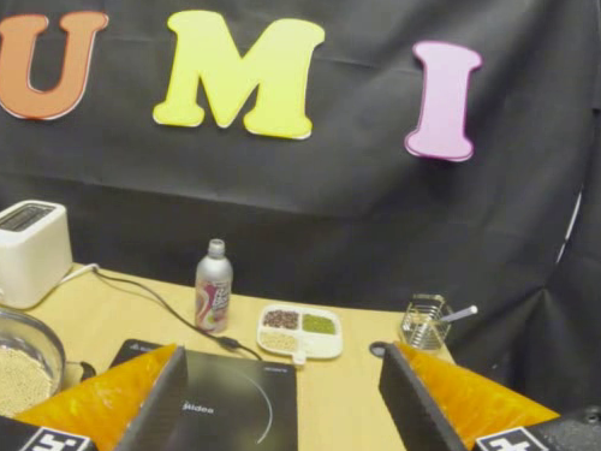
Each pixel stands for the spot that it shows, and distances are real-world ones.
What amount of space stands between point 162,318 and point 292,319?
10.09 inches

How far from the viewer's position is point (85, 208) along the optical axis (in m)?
0.873

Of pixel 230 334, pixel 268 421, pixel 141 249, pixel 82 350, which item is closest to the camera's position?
pixel 268 421

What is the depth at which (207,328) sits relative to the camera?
0.692 meters

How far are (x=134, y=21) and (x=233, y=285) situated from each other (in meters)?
0.775

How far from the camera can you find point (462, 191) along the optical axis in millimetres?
880

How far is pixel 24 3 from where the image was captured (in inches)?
26.10

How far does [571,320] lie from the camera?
828mm

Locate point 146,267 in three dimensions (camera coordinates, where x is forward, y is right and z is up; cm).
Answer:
(93.7, -39.1, -12.6)

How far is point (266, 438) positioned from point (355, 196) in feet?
2.048

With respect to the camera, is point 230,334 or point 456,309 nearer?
point 230,334

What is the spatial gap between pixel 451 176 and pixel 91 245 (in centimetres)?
91.6

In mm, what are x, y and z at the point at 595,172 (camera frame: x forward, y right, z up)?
(811, 792, 143)

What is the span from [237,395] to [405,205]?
0.611 m

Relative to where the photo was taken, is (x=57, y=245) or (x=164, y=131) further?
(x=164, y=131)

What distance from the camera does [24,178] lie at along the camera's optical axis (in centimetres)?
82.7

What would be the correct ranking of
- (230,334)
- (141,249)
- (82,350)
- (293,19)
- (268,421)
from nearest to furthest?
(268,421)
(82,350)
(230,334)
(293,19)
(141,249)

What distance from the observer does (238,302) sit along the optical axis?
32.36 inches

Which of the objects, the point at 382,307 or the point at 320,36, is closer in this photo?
the point at 320,36

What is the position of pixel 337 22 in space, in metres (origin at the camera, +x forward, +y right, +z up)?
(0.779, 0.091, 0.523)

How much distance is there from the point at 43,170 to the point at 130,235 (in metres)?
0.303

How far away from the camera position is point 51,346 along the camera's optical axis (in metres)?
0.467

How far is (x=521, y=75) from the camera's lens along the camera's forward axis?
2.605 ft
